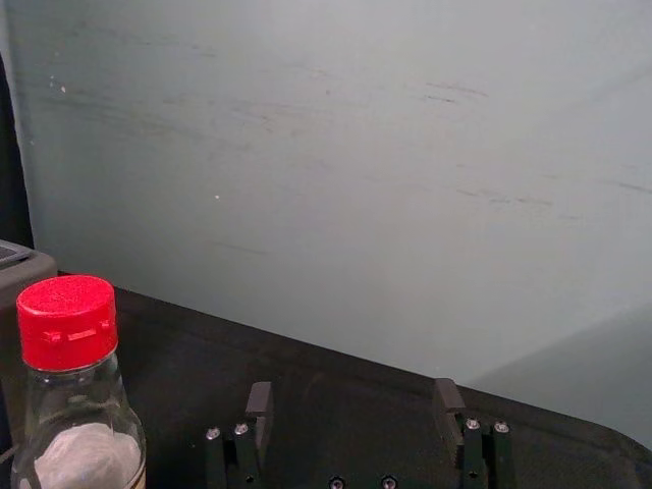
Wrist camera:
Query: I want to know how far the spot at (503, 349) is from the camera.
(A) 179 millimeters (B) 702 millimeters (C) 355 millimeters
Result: (B)
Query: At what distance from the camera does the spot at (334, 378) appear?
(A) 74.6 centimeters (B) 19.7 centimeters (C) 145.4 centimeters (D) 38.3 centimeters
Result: (D)
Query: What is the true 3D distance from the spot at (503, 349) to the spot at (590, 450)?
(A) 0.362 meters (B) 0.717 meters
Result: (A)
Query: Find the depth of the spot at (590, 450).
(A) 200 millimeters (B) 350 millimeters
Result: (B)
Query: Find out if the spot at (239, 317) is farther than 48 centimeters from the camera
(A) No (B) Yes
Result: (B)
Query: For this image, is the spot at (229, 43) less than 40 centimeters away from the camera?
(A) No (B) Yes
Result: (A)
